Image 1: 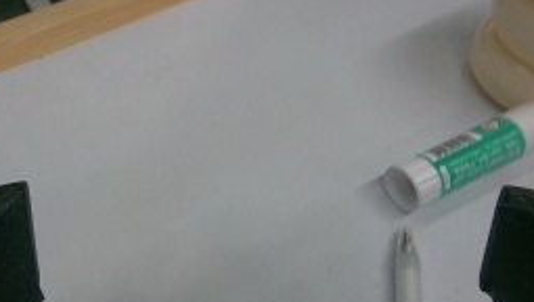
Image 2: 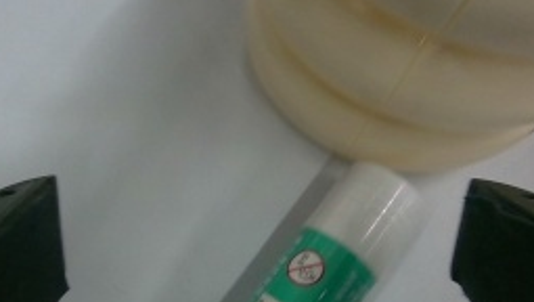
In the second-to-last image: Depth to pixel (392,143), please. approximately 276 mm
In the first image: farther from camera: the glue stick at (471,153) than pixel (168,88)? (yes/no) no
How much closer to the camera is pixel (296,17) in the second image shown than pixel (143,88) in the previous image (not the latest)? 190 mm
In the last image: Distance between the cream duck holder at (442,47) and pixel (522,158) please approximately 89 mm
